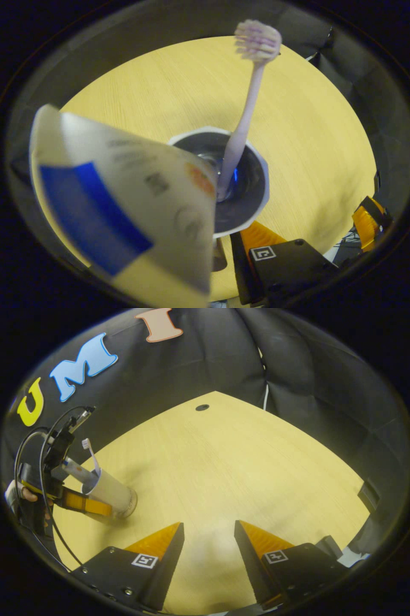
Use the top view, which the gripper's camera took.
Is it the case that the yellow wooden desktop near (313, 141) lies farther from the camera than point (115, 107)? Yep.
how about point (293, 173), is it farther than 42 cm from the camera Nope.
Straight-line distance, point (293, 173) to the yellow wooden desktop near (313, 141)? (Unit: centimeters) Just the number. 9.6
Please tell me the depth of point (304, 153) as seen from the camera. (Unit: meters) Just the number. 0.193
